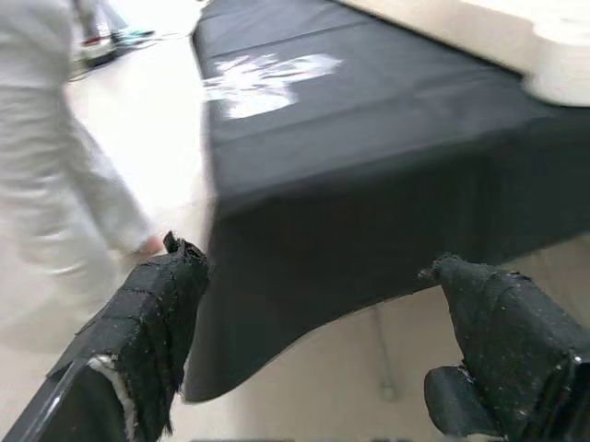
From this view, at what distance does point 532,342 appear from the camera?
67mm

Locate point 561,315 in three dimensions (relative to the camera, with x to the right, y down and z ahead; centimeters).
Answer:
(4.8, 1.7, 6.8)

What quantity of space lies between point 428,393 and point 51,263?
101.9 centimetres

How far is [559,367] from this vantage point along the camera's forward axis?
6.0 centimetres

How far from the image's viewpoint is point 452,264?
100 millimetres

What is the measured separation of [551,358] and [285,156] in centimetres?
20.5

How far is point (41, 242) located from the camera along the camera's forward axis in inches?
33.61

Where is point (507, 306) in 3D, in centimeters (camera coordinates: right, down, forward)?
(4.2, 1.7, 7.5)

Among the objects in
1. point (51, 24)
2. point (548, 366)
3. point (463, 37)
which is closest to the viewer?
point (548, 366)

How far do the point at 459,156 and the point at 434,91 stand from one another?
7.3 cm

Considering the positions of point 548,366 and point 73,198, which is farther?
point 73,198

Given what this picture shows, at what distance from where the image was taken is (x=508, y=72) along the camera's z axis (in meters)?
0.281

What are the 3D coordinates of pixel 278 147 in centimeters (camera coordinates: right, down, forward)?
(-1.4, -5.0, 25.6)

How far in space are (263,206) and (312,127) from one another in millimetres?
78

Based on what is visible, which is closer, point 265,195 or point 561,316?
point 561,316

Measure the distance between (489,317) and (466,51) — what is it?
0.310 meters

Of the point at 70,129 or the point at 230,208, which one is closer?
the point at 230,208

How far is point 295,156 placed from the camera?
0.247 metres

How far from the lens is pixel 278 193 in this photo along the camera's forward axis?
224mm

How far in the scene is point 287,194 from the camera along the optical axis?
224 mm

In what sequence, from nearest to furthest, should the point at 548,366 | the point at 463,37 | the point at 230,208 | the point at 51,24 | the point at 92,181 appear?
1. the point at 548,366
2. the point at 230,208
3. the point at 463,37
4. the point at 51,24
5. the point at 92,181

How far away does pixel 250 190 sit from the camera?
230mm

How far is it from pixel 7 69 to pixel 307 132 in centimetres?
69.6
